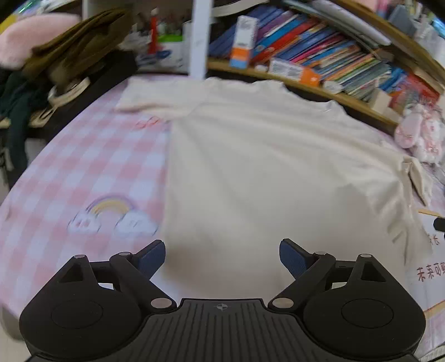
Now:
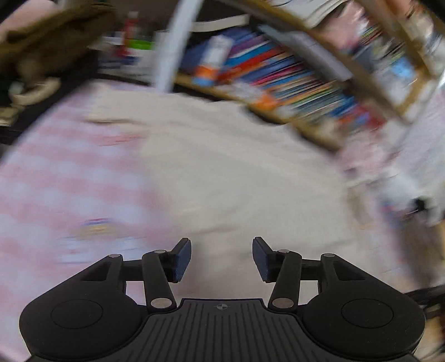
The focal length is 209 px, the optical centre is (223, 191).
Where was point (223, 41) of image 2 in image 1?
[249, 21]
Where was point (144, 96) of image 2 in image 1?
[179, 84]
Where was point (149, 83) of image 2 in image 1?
[188, 73]
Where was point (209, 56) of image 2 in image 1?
[239, 37]
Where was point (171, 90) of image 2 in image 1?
[205, 76]
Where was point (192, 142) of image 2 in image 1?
[224, 120]
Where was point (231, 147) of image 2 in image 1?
[268, 123]
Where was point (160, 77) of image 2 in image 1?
[192, 65]
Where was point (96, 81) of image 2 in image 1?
[134, 77]
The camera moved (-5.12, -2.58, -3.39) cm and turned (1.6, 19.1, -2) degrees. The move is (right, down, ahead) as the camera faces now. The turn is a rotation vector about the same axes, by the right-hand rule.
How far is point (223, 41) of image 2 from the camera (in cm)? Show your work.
Same point in image 1: (249, 21)
Lens distortion: too large to triangulate
Estimated depth ≈ 41.4 cm
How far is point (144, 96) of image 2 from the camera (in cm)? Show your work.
Same point in image 1: (179, 84)
Lens distortion: too large to triangulate
Estimated depth ≈ 42.2 cm
